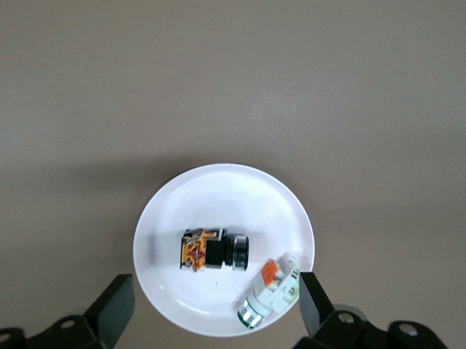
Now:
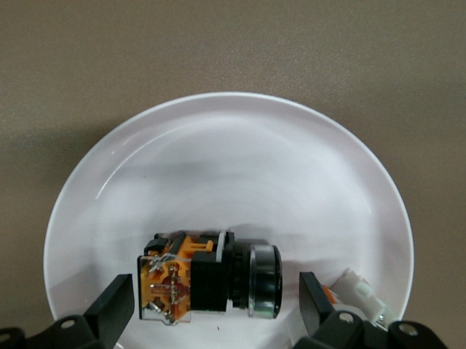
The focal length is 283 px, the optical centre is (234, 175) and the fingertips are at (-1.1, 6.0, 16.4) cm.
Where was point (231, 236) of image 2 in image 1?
[225, 231]
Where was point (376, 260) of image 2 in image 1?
[299, 246]
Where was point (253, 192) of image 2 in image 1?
[237, 209]
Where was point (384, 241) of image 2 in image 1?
[302, 236]
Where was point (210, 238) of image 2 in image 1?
[214, 231]
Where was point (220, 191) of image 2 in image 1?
[220, 207]
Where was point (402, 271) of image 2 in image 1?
[310, 251]
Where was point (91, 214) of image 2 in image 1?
[155, 217]
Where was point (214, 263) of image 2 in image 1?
[217, 241]
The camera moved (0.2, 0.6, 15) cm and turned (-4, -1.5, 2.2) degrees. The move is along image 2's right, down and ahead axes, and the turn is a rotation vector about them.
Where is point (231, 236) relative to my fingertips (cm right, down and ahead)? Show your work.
In image 1: (225, 231)
Lens distortion: small
Without the rotation = (225, 231) rotated by (4, 1.5, -2.2) degrees = (234, 211)
Disparity in y = 211 - 236 = -25 px
Pixels from centre = 211 - 175 = 36 px
Depth = (focal length * move down - pixels from centre * move ahead) / disparity = (283 * 0.6 - 36 * 15) / (-25) = (169.8 - 540) / (-25) = -370.2 / (-25) = 14.8 cm
Right of the camera = (x - centre x) * depth / focal length = (231 - 234) * 14.8 / 283 = -0.2 cm
Down from the camera = (y - centre y) * depth / focal length = (236 - 175) * 14.8 / 283 = 3.2 cm
From the fingertips = (right, down, depth) - fingertips = (-0.2, 3.2, 14.8) - (-1.1, 6.0, 16.4) = (0.9, -2.8, -1.6) cm
Between the fingers? no
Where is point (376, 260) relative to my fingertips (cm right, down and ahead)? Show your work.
In image 1: (299, 246)
Lens distortion: small
Without the rotation = (299, 246) rotated by (4, 1.5, -2.2) degrees = (308, 223)
Disparity in x = 308 - 376 = -68 px
Pixels from centre = 308 - 234 = 74 px
Depth = (focal length * move right - pixels from centre * move ahead) / disparity = (283 * 0.2 - 74 * 15) / (-68) = (56.6 - 1110) / (-68) = -1053.4 / (-68) = 15.5 cm
Right of the camera = (x - centre x) * depth / focal length = (376 - 234) * 15.5 / 283 = 7.8 cm
Down from the camera = (y - centre y) * depth / focal length = (260 - 175) * 15.5 / 283 = 4.7 cm
From the fingertips = (right, down, depth) - fingertips = (7.8, 4.7, 15.5) - (-1.1, 6.0, 16.4) = (8.9, -1.3, -0.9) cm
Between the fingers? no
